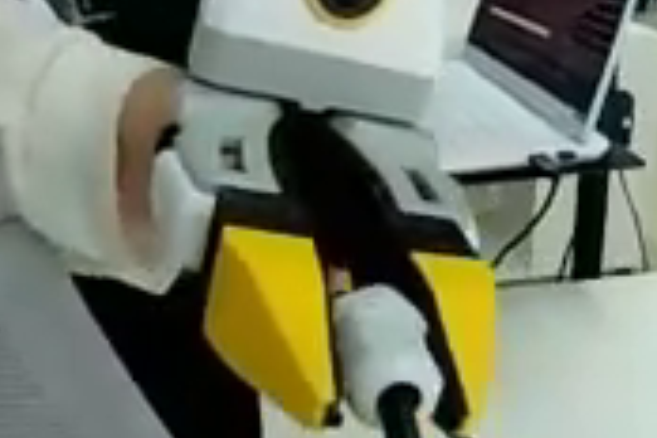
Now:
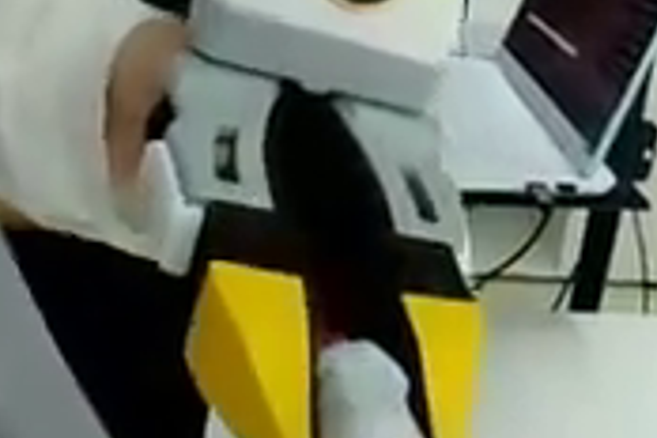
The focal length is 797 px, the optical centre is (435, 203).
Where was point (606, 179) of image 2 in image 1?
[600, 143]
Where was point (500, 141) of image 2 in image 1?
[489, 129]
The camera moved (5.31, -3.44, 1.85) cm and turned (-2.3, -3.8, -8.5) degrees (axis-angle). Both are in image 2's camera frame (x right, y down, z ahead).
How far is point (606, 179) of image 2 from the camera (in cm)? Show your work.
Match in image 1: (600, 143)
Lens distortion: small
With the camera's turn undone = (600, 143) rotated by (2.3, 3.8, 8.5) degrees = (666, 139)
Disparity in x = 666 - 606 = 60 px
Pixels from centre = 666 - 435 = 231 px
Depth = (focal length * move right - pixels from centre * move ahead) / disparity = (797 * 5.31 - 231 * 1.85) / 60 = (4232.07 - 427.35) / 60 = 3804.72 / 60 = 63.4 cm
